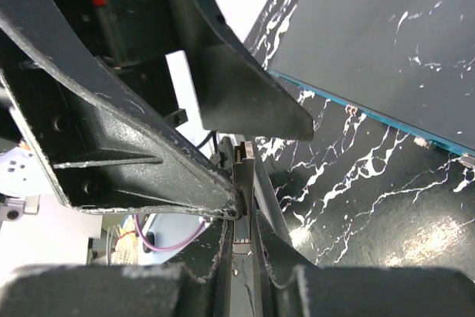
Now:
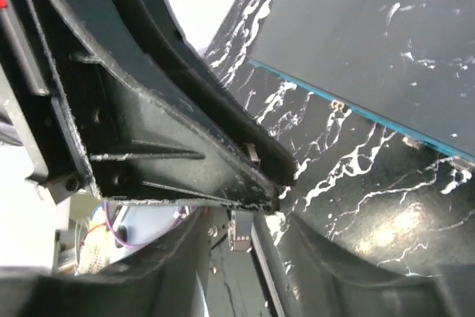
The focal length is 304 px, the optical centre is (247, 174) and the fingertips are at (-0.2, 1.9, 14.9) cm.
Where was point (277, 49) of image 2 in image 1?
[295, 60]
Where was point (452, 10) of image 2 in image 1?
[456, 16]
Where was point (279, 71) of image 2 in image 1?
[297, 80]
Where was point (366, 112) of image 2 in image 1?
[377, 115]
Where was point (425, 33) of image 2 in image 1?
[432, 38]
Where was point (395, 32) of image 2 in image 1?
[403, 38]
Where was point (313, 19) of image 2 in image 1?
[329, 30]
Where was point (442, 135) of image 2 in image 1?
[448, 133]
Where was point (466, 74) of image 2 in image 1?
[469, 75]
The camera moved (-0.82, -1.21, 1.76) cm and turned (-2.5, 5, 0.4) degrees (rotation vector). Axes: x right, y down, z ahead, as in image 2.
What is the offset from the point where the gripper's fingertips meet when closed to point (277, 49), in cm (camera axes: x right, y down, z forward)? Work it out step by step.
In image 1: (295, 60)
Lens distortion: small
Corrected for the turn = (295, 60) rotated by (2.5, -5, -0.4) degrees = (268, 46)
Shift in x = 268 - 277 = -9 px, too small to triangulate
Depth: about 32.4 cm
Right of the camera = (x - centre x) * depth / focal length = (277 - 247) * 32.4 / 304 = 3.2 cm
Down from the camera = (y - centre y) * depth / focal length = (49 - 174) * 32.4 / 304 = -13.3 cm
From the fingertips = (right, down, depth) - fingertips = (3.2, -13.3, 32.4) - (-0.2, 1.9, 14.9) = (3.4, -15.2, 17.5) cm
Would the fingertips close on that exact spot? no
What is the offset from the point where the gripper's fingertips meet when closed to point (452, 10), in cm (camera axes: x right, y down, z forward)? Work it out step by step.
In image 1: (456, 16)
Lens distortion: small
Corrected for the turn = (456, 16) rotated by (2.5, -5, -0.4) degrees = (422, 7)
Shift in x = 422 - 452 = -30 px
Pixels from centre = 422 - 247 = 175 px
Depth = (focal length * move right - pixels from centre * move ahead) / shift = (304 * (-0.82) - 175 * 1.76) / (-30) = (-249.28 - 308) / (-30) = -557.28 / (-30) = 18.6 cm
Right of the camera: about 12.8 cm
Down from the camera: about -10.2 cm
From the fingertips = (right, down, depth) - fingertips = (12.8, -10.2, 18.6) - (-0.2, 1.9, 14.9) = (13.0, -12.1, 3.7) cm
Would the fingertips close on that exact spot? no
